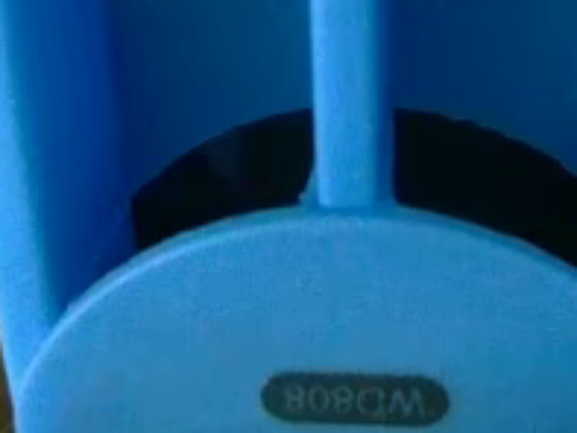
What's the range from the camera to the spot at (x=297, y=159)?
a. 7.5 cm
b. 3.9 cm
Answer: a. 7.5 cm
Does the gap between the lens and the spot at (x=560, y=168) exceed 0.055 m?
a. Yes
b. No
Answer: a. Yes
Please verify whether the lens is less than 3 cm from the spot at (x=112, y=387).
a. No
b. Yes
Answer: a. No
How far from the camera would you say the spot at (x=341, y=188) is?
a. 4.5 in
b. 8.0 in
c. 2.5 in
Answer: c. 2.5 in
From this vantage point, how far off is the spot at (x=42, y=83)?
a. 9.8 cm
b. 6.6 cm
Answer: b. 6.6 cm
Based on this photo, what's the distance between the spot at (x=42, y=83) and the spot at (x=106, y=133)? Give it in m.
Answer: 0.009 m
